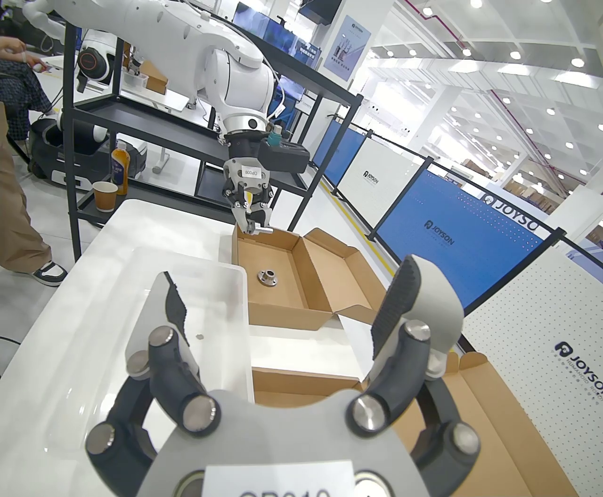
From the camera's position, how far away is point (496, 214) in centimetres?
174.5

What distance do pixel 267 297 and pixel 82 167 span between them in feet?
4.001

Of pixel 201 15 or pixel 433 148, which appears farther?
pixel 433 148

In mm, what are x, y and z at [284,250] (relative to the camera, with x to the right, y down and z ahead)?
(-43, 31, 700)

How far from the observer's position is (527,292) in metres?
1.459

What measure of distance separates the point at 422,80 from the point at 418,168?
12.404 feet

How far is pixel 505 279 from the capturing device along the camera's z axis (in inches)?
64.65

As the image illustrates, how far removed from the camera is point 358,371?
1.518 feet

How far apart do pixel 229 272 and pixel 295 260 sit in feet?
0.868

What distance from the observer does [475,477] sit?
27.5 centimetres

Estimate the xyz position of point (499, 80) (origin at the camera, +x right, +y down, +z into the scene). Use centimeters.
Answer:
(326.6, -262.0, 339.3)

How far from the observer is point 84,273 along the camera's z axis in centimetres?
36.1

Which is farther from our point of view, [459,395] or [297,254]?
[297,254]

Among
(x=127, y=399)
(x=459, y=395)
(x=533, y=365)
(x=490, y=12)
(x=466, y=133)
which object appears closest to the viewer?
(x=127, y=399)

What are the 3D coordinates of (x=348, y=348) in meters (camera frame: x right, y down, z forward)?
(0.111, 0.239, 0.500)

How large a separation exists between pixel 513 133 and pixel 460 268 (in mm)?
4712

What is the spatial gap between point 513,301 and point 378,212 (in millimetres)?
1494

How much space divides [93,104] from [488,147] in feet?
22.357

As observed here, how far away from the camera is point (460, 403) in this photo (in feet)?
1.146

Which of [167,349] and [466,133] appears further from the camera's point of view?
[466,133]

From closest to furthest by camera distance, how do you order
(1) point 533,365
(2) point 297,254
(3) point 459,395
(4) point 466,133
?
1. (3) point 459,395
2. (2) point 297,254
3. (1) point 533,365
4. (4) point 466,133

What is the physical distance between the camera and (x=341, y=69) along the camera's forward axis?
2.504m

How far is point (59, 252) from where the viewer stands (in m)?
0.961
